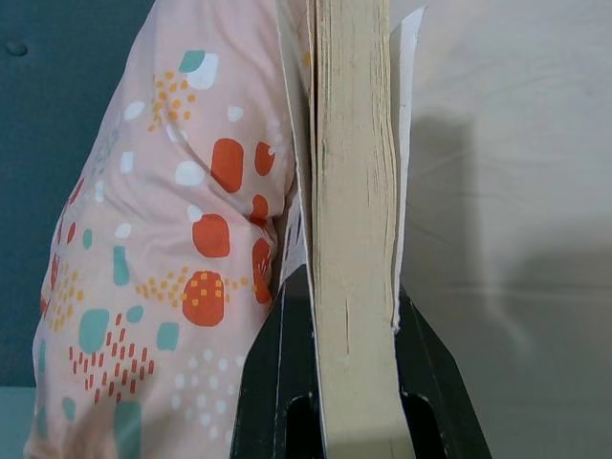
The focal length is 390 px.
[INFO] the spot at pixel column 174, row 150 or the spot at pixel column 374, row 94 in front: the spot at pixel column 374, row 94
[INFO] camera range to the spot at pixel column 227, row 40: 0.32 metres
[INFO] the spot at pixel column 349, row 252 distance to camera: 0.07 metres
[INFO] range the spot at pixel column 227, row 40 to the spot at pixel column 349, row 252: 0.30 metres
